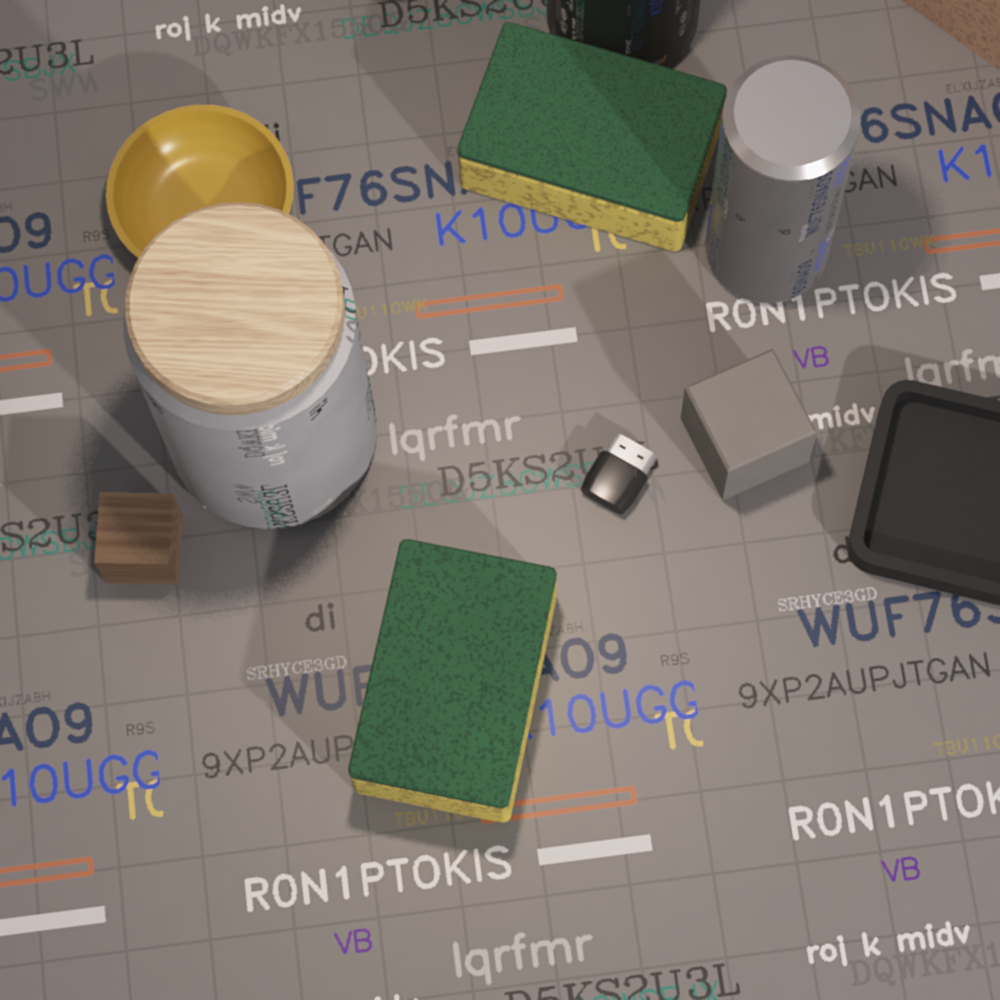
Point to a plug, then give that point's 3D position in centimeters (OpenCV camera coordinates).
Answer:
[618,474], at (4.9, -1.1, 110.7)

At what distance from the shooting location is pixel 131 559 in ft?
3.545

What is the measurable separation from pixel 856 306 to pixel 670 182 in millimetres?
98

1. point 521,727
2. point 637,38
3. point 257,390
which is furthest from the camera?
point 637,38

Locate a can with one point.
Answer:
[780,177]

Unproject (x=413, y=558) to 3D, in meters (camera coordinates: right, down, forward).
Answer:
(-0.035, 0.024, 1.072)

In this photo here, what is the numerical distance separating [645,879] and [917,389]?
235 mm

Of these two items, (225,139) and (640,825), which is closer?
(640,825)

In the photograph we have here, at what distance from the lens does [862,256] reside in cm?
114.7

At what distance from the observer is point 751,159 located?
1.018 metres

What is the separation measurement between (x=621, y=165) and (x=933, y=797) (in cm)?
29.3

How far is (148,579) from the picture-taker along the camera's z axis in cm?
110.2

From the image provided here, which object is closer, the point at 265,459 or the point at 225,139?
the point at 265,459

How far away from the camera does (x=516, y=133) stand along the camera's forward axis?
3.696 ft

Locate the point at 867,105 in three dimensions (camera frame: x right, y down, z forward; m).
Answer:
(0.162, -0.174, 1.169)

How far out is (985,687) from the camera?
108.9cm

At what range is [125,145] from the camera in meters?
1.146

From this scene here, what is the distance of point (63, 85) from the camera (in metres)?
1.180

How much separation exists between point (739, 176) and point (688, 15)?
0.437 ft
